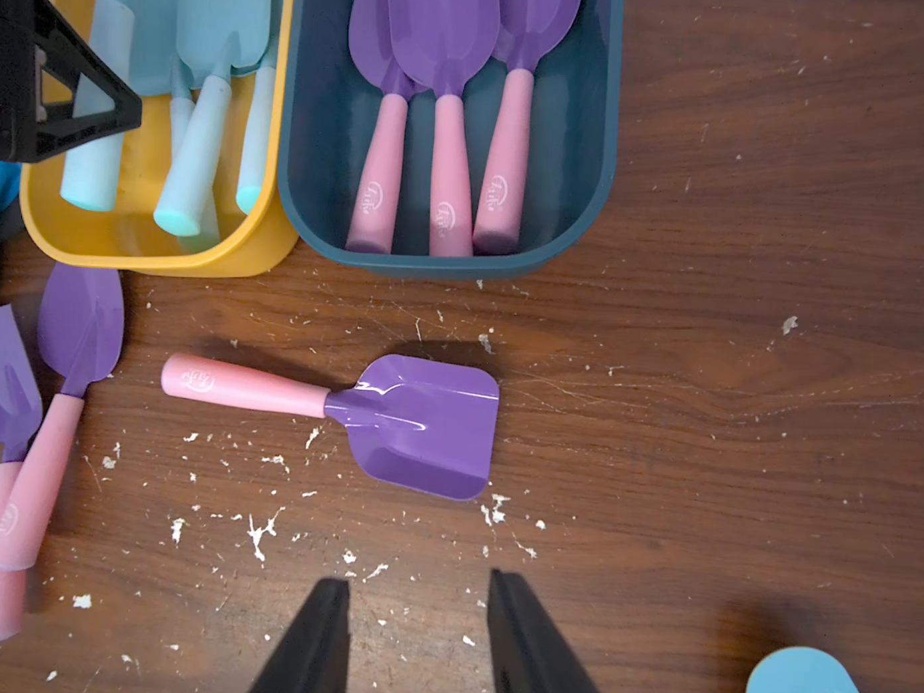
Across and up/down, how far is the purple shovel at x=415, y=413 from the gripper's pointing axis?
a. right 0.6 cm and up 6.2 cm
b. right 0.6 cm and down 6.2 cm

b.

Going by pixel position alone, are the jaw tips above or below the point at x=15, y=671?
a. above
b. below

a.

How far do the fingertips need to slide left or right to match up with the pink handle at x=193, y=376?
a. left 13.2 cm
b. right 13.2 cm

a.

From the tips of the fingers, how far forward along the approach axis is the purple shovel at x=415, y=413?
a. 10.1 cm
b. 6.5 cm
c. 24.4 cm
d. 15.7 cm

d.

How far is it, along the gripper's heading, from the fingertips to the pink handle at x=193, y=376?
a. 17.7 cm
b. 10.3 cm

a.

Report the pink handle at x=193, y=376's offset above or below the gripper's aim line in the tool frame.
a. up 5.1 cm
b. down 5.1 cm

b.

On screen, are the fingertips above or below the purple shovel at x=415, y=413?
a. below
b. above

a.

